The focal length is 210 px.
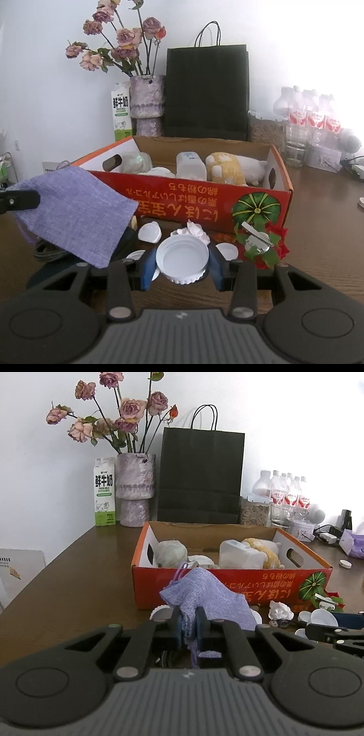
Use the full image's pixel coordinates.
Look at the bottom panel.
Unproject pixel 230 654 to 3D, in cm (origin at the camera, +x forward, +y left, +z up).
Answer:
(6.7, -1.7, -3.6)

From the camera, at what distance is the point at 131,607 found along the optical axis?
0.303m

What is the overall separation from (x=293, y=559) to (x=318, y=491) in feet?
1.660

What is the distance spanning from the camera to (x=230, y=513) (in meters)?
0.639

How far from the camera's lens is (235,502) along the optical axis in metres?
0.623

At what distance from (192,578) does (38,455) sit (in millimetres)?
898

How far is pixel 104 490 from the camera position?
24.90 inches

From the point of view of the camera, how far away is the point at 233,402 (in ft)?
1.925

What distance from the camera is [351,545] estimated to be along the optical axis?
531 millimetres

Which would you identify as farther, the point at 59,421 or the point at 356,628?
the point at 59,421

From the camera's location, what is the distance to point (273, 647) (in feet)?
0.225

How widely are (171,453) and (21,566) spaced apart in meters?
0.923

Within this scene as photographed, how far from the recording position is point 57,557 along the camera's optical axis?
44.3cm

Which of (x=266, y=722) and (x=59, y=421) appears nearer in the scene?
(x=266, y=722)

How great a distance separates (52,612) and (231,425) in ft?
2.458

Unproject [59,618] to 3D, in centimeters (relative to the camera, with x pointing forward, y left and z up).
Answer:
(26.1, 18.3, -9.4)

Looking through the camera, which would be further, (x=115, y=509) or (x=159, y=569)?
(x=115, y=509)

